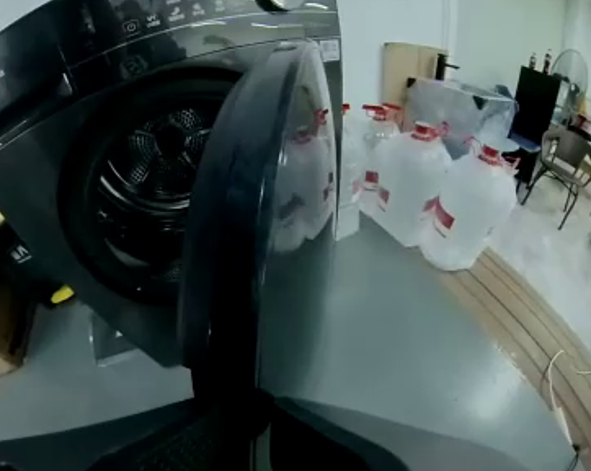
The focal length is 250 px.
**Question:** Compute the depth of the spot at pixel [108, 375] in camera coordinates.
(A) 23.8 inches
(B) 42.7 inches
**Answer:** A

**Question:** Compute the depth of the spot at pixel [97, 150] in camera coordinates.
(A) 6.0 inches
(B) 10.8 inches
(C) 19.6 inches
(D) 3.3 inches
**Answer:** B

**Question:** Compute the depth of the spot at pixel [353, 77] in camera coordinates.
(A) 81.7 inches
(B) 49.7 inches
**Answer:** B

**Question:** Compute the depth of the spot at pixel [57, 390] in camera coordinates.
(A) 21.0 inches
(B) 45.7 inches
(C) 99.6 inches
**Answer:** A

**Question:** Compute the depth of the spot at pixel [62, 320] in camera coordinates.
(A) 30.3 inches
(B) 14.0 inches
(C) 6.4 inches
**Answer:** A

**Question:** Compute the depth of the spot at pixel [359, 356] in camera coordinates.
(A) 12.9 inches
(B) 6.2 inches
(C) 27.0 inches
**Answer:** C

